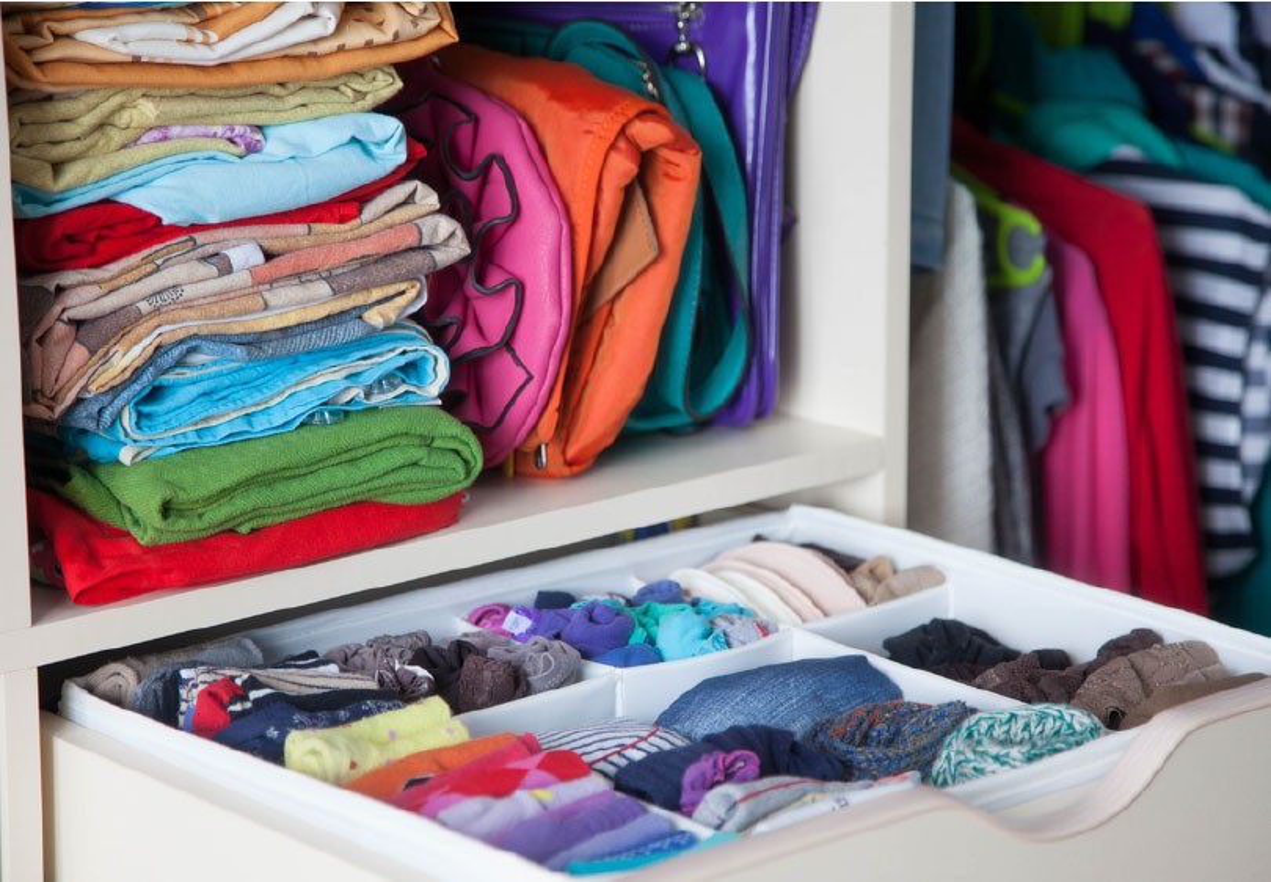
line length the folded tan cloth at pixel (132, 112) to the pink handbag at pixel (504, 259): 1 ft
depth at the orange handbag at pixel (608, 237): 6 ft
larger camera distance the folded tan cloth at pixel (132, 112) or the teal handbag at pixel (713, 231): The teal handbag
